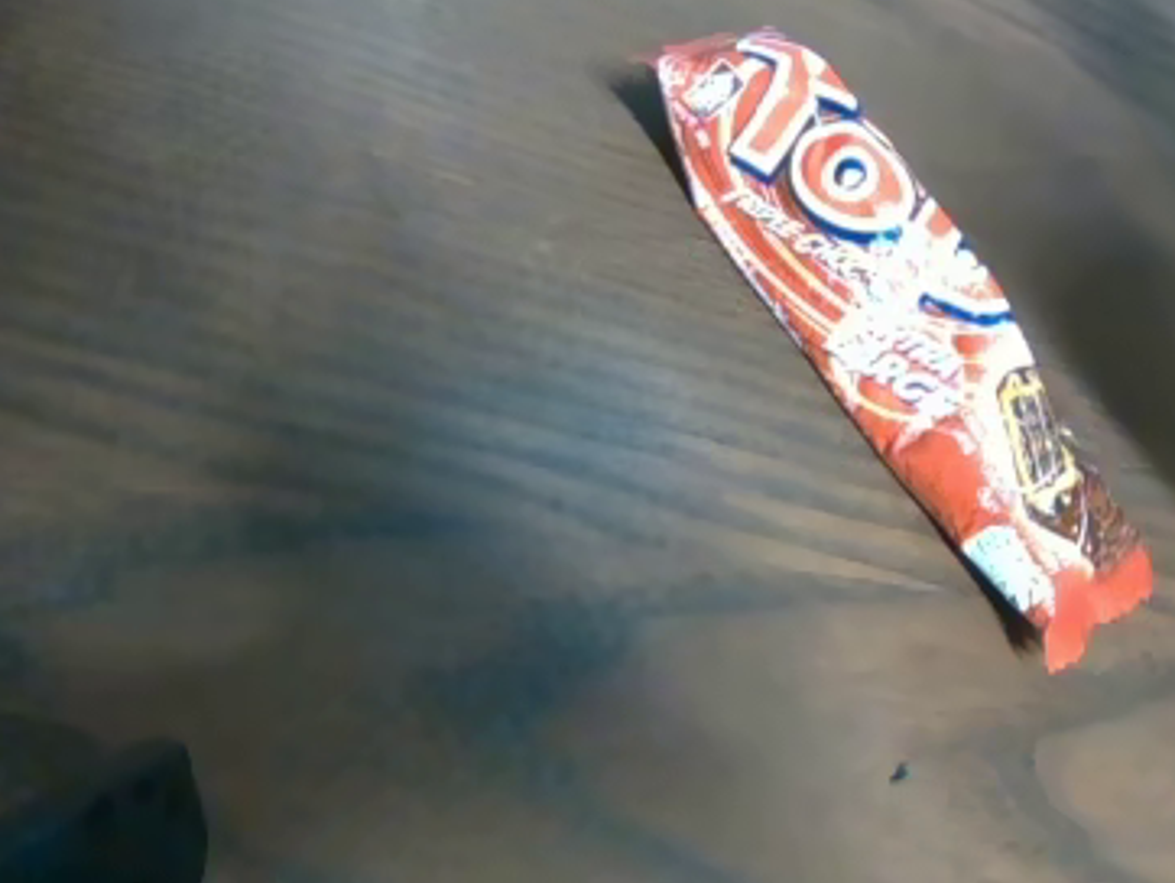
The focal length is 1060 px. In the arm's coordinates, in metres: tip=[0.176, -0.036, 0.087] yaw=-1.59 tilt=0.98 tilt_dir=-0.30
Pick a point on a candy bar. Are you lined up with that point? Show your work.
Candy bar: at (897, 332)
Spot straight below the gripper: (459, 871)
Offset right in the image ≈ 0.081 m
Offset up in the image ≈ 0.112 m
Image right, in the arm's axes = (cos(yaw), sin(yaw)) = (cos(-1.59), sin(-1.59)) = (-0.019, -1.000)
Image up, in the arm's axes = (-sin(yaw), cos(yaw)) = (1.000, -0.019)
Move = offset right × image right + offset up × image up = 0.081 × (-0.019, -1.000) + 0.112 × (1.000, -0.019) = (0.110, -0.083) m
New position = tip + move = (0.176, -0.036) + (0.110, -0.083) = (0.286, -0.119) m
Distance to move = √(0.110² + (-0.083)²) = 0.138 m
Lined up (within 0.02 m)? 0.138 ≥ 0.02, so no
